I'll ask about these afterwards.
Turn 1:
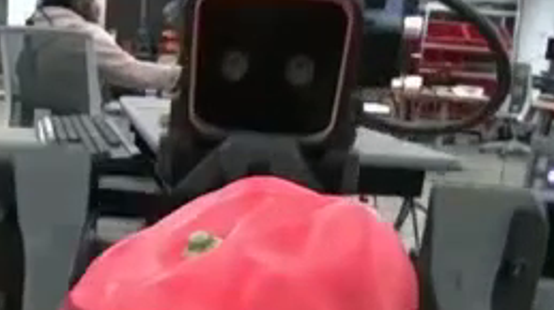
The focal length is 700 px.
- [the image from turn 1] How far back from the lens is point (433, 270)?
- 0.160 m
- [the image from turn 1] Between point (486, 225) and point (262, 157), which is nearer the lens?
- Point (486, 225)
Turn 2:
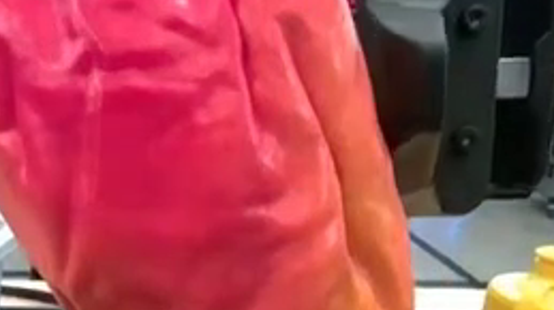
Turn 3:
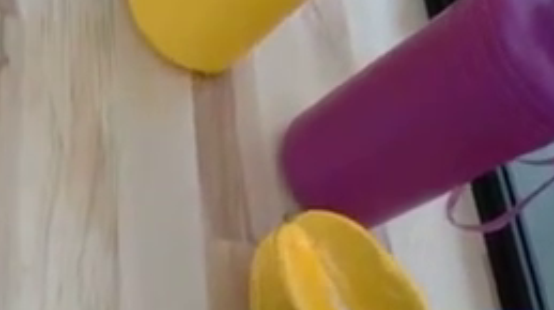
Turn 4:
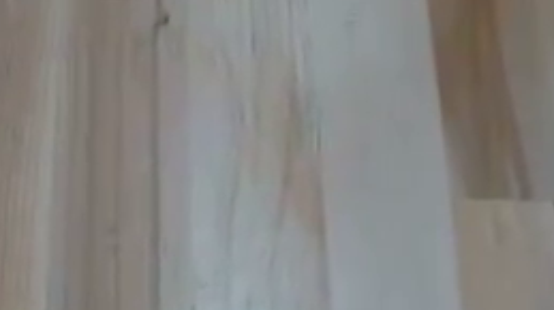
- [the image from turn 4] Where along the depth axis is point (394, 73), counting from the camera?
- 0.257 m
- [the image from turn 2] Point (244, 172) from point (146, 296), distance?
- 0.019 m
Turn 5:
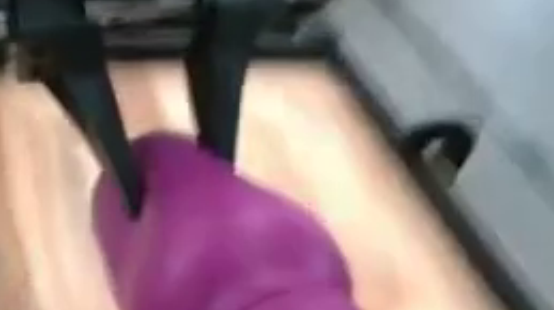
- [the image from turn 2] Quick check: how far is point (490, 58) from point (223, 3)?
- 0.099 m
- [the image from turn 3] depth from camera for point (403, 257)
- 0.405 m
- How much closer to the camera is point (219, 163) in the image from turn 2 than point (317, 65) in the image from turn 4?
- 0.172 m
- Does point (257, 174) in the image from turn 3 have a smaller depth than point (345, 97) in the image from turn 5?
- Yes
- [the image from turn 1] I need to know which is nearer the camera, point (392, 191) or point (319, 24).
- Point (319, 24)
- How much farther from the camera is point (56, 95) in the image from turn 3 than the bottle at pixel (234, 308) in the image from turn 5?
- 0.103 m
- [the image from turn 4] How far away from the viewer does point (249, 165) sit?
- 0.229 m
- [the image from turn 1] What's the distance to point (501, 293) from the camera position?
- 0.169 m
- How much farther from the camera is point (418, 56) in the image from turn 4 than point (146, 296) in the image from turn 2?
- 0.182 m
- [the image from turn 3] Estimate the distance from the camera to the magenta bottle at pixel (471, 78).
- 0.302 m
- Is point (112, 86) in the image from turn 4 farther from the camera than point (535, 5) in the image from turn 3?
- No
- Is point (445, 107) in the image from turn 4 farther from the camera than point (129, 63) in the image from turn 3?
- No
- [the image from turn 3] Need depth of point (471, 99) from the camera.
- 0.305 m
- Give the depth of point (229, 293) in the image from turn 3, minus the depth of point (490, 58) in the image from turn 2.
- 0.143 m
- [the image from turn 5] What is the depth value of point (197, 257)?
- 0.205 m
